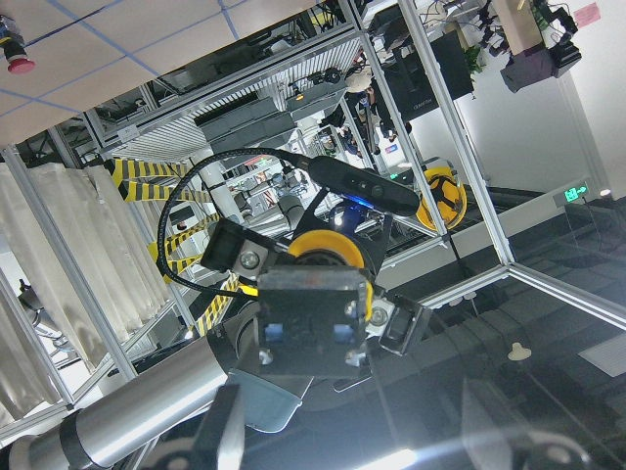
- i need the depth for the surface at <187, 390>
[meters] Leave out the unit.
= 0.537
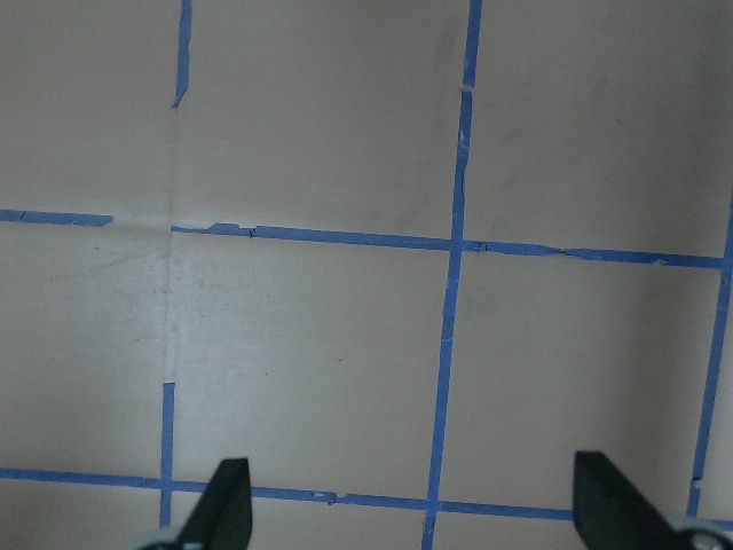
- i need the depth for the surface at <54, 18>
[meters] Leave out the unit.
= 0.453
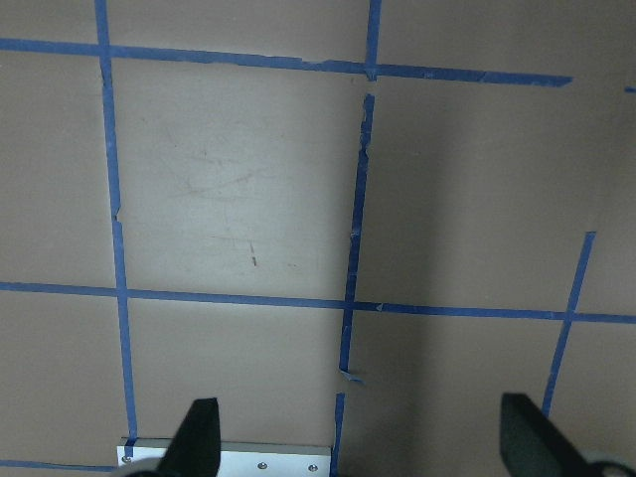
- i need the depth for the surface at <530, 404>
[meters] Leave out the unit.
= 0.134
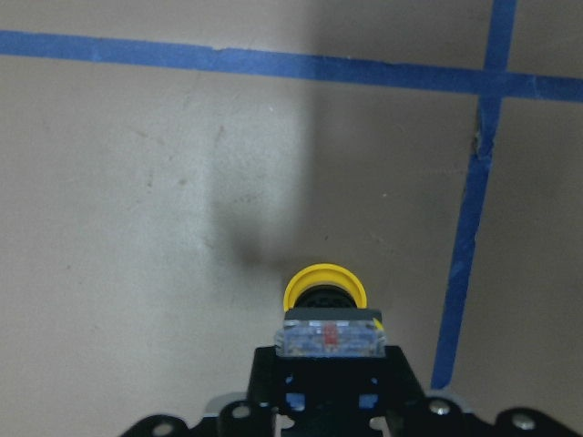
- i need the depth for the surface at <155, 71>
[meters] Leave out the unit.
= 0.180
